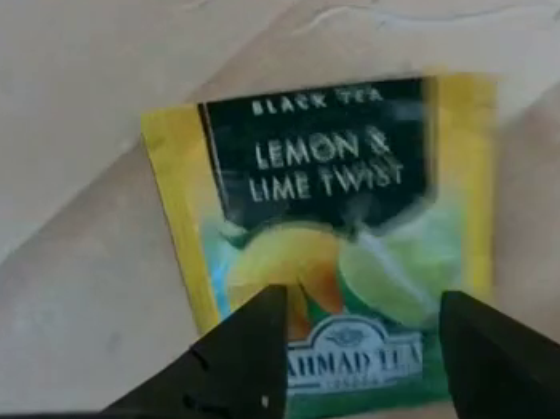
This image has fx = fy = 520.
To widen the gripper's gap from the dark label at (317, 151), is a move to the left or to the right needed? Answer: right
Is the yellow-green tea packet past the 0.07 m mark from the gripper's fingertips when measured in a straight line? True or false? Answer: false
